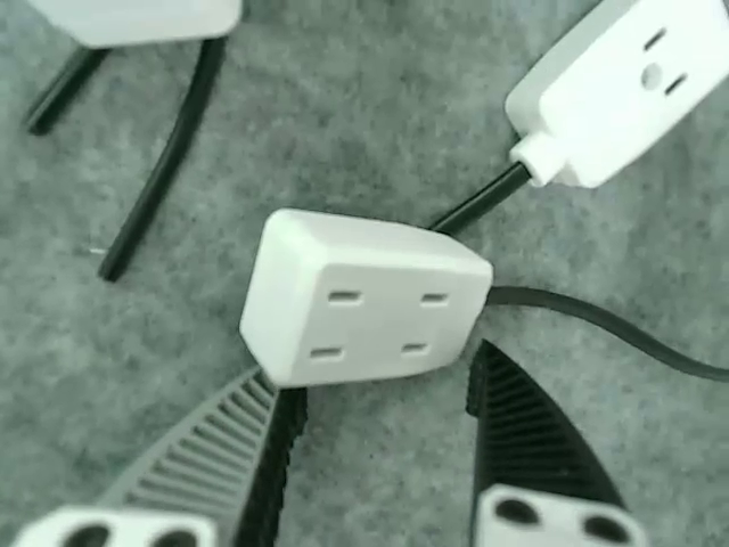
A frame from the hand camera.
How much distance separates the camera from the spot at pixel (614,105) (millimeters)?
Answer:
Estimated at 107 mm.
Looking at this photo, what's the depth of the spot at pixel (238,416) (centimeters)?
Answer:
Somewhere near 9.4 cm.
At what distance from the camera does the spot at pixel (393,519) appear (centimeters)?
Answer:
13.6 cm.
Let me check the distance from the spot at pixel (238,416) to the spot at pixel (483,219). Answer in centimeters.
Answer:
6.8 cm
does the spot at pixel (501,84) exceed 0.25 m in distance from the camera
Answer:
no
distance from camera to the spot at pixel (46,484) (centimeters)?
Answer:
Around 10.9 cm.
